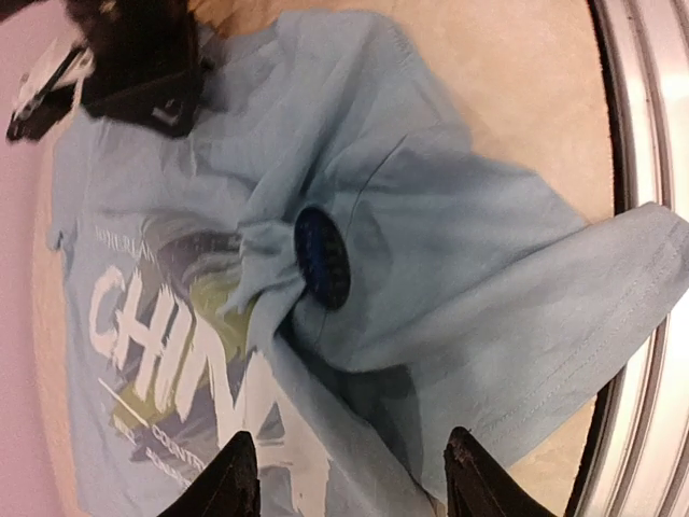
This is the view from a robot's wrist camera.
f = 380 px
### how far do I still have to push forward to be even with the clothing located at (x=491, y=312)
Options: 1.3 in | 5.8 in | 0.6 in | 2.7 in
2.7 in

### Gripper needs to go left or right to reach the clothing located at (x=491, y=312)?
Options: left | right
right

